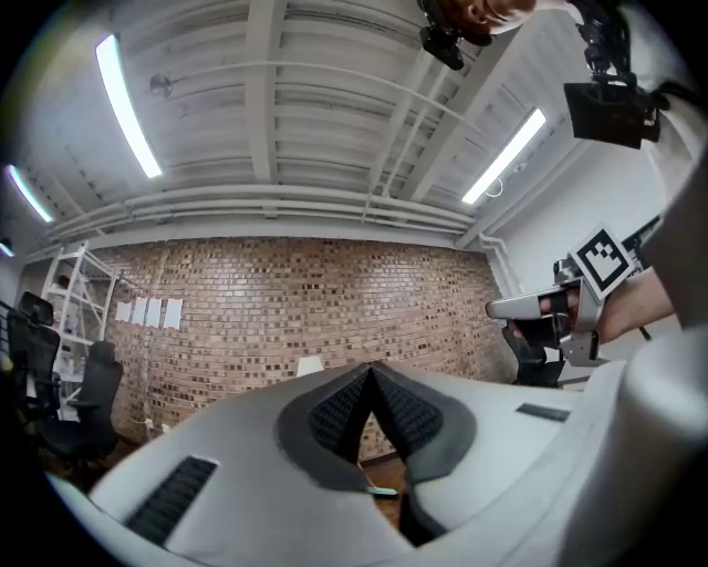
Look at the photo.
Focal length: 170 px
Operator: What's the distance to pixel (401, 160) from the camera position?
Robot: Depth: 1.258 meters.
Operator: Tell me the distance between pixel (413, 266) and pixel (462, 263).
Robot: Estimated: 0.961 meters.
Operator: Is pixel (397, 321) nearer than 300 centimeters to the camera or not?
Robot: yep
